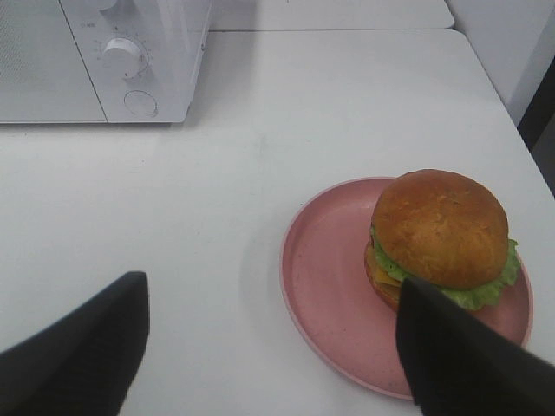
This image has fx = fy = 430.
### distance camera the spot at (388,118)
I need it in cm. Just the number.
54

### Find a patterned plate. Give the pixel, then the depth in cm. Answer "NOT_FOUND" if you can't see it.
NOT_FOUND

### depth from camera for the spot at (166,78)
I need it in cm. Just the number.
47

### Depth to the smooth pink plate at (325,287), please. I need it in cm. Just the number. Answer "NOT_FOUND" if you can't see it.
38

